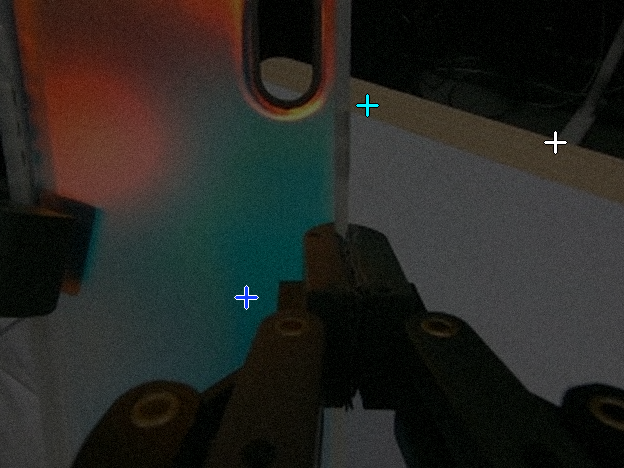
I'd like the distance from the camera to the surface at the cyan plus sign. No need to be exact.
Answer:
Around 49cm
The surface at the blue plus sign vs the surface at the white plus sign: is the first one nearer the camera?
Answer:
Yes
